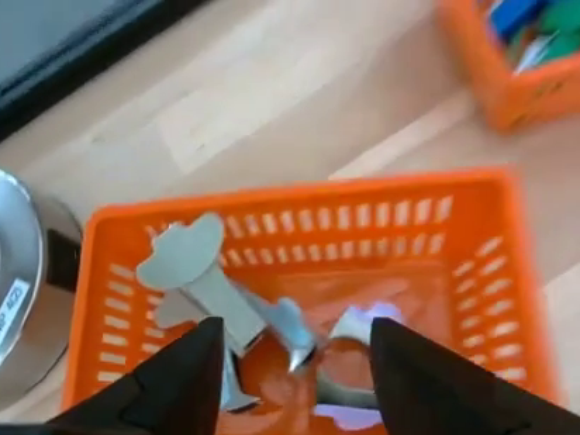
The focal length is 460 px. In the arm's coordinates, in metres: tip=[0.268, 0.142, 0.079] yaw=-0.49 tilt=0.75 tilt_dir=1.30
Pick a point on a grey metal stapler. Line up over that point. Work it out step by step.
Grey metal stapler: pixel (223, 287)
Where the gripper would land: (318, 375)
Gap right in the picture ≈ -0.033 m
Gap up in the picture ≈ 0.030 m
Picture right, in the arm's axes = (cos(yaw), sin(yaw)) = (cos(-0.49), sin(-0.49)) = (0.882, -0.471)
Picture up, in the arm's axes = (-sin(yaw), cos(yaw)) = (0.471, 0.882)
Move = gap right · picture right + gap up · picture up = -0.033 · (0.882, -0.471) + 0.030 · (0.471, 0.882) = (-0.015, 0.042) m
Goal = tip + move = (0.268, 0.142) + (-0.015, 0.042) = (0.253, 0.184) m
Length of the move = √((-0.015)² + 0.042²) = 0.045 m
Already lined up (within 0.02 m)? 0.045 ≥ 0.02, so no
